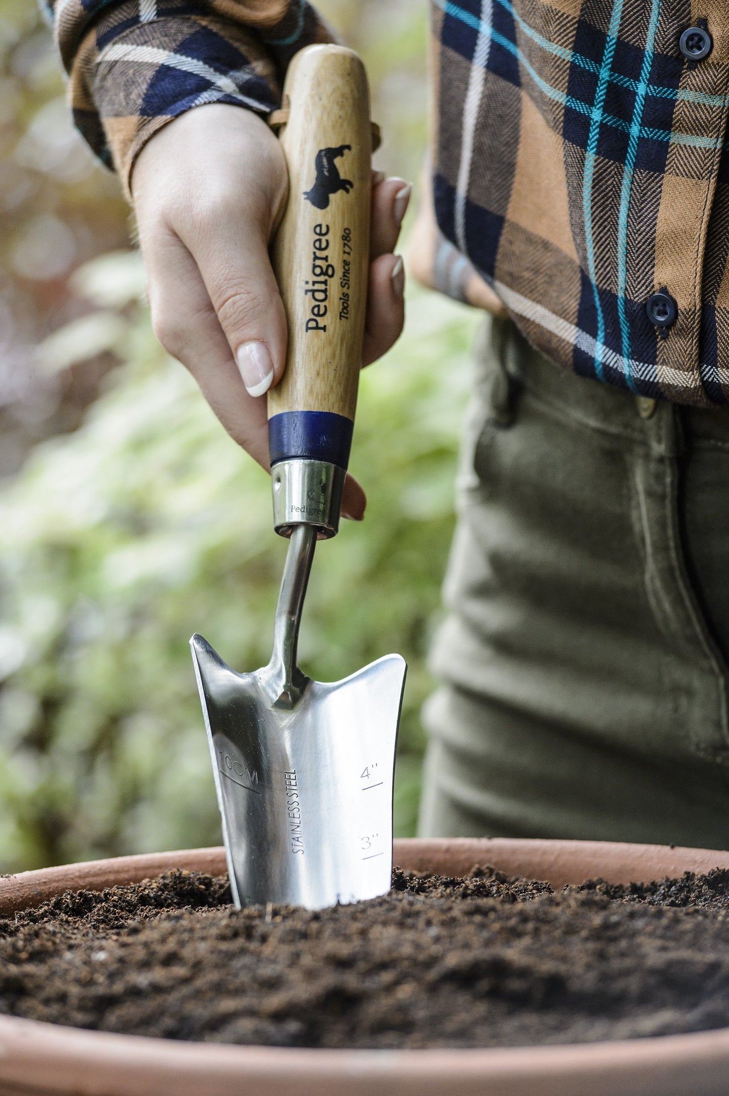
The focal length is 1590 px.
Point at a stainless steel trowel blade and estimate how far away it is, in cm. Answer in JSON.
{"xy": [304, 780], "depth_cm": 55.1}
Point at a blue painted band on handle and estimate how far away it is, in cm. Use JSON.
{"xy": [310, 436], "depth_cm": 57.8}
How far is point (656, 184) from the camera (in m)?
0.586
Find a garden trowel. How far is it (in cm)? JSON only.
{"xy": [276, 709], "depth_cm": 57.2}
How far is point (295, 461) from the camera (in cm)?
57.8
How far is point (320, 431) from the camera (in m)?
0.580
